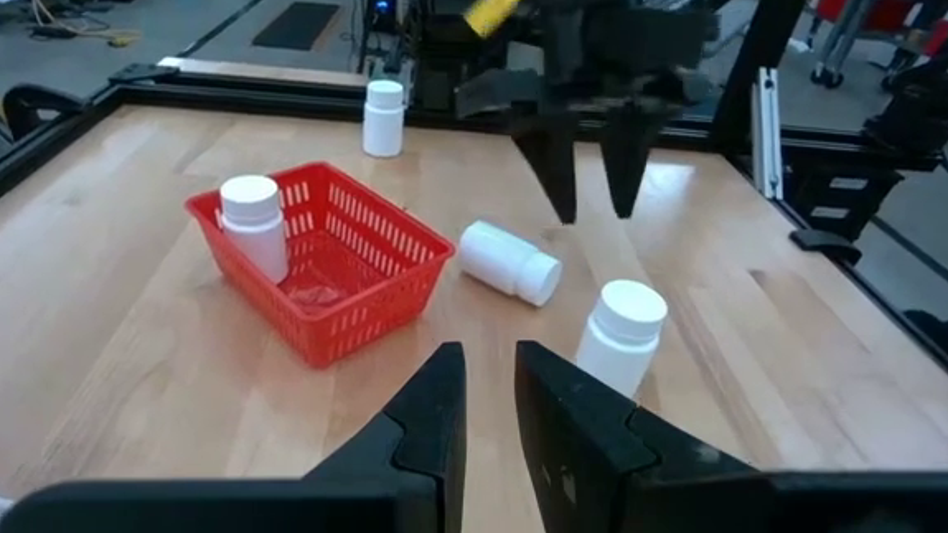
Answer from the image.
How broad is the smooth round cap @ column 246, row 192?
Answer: 3.7 cm
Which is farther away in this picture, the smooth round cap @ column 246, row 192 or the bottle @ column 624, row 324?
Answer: the smooth round cap
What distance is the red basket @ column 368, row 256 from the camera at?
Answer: 40.2 cm
